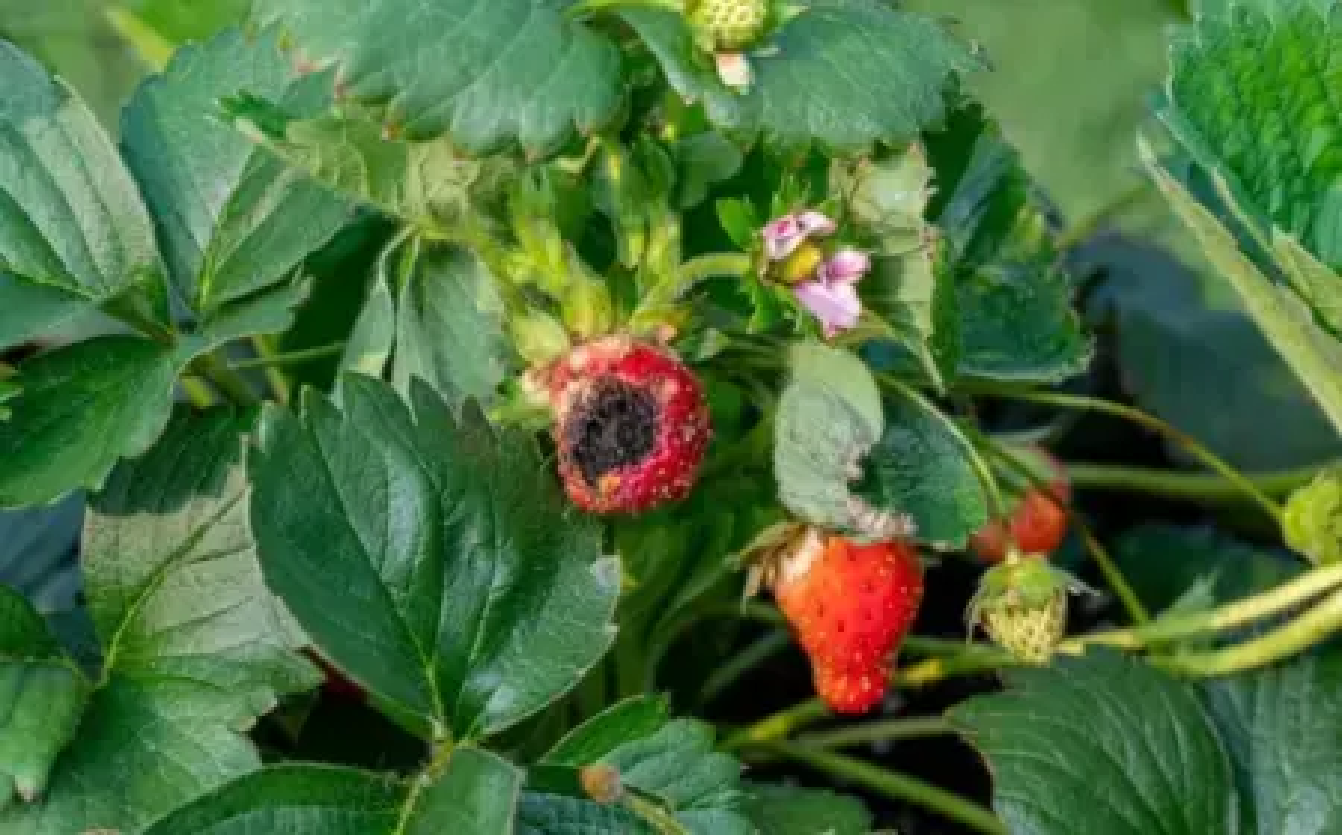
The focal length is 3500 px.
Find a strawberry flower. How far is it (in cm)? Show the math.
Pixel: (818, 269)
Edge pixels: (782, 219), (854, 326)
Apparent span = √((854 - 782)² + (326 - 219)²) = 129 px
Physical span ≈ 2.4 cm
Depth = focal length × physical span / apparent span = 3500 × 2.4 / 129 = 65.1 cm
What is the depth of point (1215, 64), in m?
0.72
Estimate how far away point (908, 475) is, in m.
0.68
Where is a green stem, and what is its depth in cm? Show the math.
Pixel: (1146, 424)
Edge pixels: (970, 386), (1280, 505)
Apparent span = √((1280 - 970)² + (505 - 386)²) = 332 px
Physical span ≈ 7.2 cm
Depth = focal length × physical span / apparent span = 3500 × 7.2 / 332 = 75.9 cm
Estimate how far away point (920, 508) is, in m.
0.67
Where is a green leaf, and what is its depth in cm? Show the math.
Pixel: (430, 556)
Edge pixels: (266, 416), (577, 681)
Apparent span = √((577 - 266)² + (681 - 416)²) = 409 px
Physical span ≈ 7.4 cm
Depth = focal length × physical span / apparent span = 3500 × 7.4 / 409 = 63.3 cm
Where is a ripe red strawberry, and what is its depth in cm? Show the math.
Pixel: (848, 612)
Edge pixels: (839, 538), (860, 711)
Apparent span = √((860 - 839)² + (711 - 538)²) = 174 px
Physical span ≈ 3.4 cm
Depth = focal length × physical span / apparent span = 3500 × 3.4 / 174 = 68.4 cm
